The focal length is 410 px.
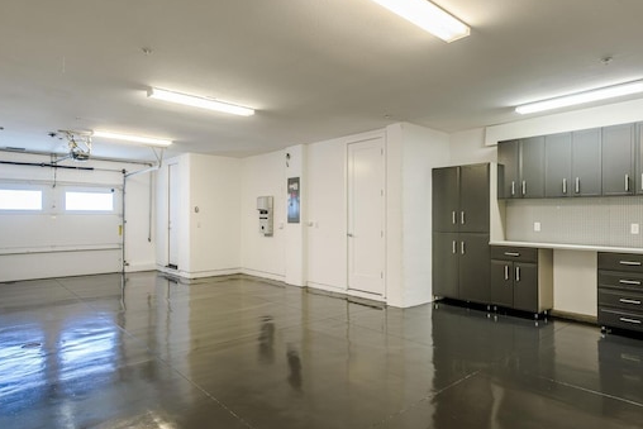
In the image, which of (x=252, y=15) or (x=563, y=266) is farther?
(x=563, y=266)

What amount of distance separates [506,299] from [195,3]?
16.6 feet

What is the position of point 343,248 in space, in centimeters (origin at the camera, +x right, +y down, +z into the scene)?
(40, 62, 718)

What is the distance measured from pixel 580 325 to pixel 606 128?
2431 mm

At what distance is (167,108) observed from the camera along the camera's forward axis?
212 inches

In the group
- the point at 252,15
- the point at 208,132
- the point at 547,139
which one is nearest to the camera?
the point at 252,15

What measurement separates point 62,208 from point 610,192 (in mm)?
10248

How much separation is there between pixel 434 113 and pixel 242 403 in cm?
439

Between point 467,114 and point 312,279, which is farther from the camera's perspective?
point 312,279

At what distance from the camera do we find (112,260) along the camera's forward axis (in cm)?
982

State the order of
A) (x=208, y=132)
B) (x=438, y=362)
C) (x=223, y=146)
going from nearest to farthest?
(x=438, y=362) < (x=208, y=132) < (x=223, y=146)

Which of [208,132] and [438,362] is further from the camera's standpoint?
[208,132]

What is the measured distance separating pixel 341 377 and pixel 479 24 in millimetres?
2953

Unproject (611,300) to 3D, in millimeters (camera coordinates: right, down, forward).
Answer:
(3368, 1001, 4593)

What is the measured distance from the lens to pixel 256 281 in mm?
8622

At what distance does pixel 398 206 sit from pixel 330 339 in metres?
2.55

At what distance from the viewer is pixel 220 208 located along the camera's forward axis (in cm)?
950

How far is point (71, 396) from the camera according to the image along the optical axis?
298 centimetres

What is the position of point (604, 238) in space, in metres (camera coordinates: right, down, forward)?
(3.61, 0.31, 5.09)

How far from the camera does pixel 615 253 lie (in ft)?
15.0

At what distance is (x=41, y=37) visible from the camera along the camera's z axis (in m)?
3.36

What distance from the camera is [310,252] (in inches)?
313

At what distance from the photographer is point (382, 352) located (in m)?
3.95
